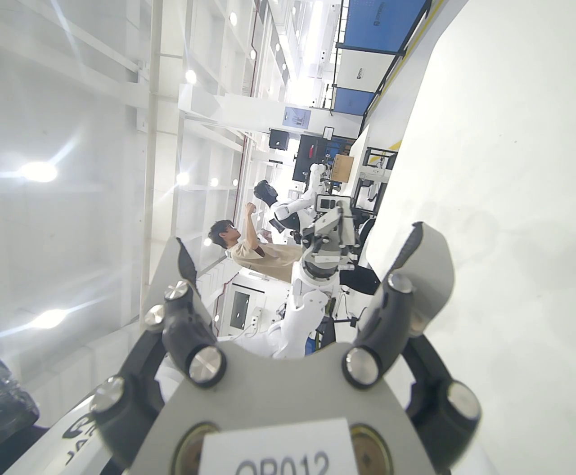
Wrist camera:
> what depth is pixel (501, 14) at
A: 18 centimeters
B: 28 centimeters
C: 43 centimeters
B
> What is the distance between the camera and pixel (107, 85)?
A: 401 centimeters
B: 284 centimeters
B
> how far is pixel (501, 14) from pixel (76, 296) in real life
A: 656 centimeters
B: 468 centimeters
B
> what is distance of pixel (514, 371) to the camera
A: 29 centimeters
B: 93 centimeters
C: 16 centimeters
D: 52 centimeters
C
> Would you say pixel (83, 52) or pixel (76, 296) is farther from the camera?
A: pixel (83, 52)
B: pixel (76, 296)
B
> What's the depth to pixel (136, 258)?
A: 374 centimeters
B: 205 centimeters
A
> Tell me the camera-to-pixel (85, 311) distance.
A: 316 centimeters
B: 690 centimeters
A
